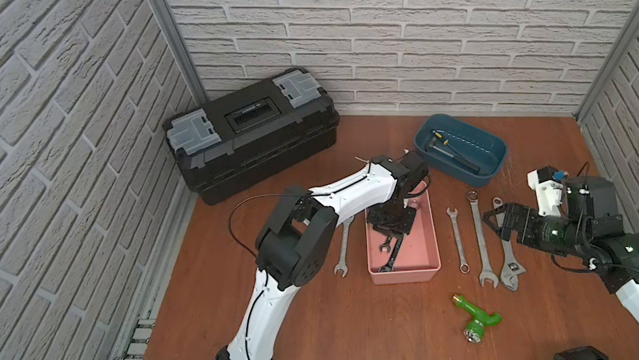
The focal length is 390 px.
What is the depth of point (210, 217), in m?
1.001
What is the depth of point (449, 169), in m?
1.026
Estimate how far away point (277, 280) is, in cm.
58.4
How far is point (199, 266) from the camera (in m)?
0.919
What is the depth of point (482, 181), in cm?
107.2
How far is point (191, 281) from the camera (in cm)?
89.6
